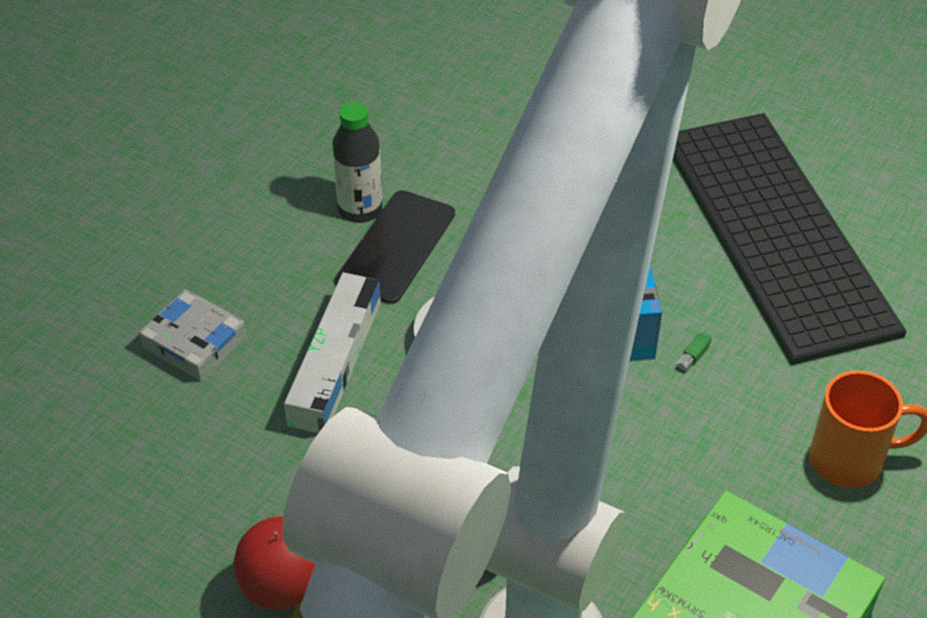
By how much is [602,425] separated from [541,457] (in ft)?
0.182

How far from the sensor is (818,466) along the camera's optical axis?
1.512 m

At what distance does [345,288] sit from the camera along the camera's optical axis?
64.06 inches

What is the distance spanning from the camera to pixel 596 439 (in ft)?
3.757

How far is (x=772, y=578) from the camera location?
136.7 cm

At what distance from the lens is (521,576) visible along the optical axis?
4.018 ft

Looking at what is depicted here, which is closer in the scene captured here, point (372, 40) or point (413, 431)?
point (413, 431)

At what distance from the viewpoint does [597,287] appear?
1053 mm

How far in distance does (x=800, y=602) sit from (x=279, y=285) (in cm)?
65.5

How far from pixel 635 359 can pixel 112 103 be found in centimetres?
72.4

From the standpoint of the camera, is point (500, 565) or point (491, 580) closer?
point (500, 565)

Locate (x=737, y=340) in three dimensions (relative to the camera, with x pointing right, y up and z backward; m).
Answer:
(0.287, -0.033, -1.631)

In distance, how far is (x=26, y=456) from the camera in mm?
1530

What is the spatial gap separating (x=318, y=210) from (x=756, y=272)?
49.2 cm

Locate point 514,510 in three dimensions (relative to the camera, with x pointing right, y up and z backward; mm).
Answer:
(40, -158, -1220)

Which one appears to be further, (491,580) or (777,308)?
(777,308)

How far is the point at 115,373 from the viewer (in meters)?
1.600
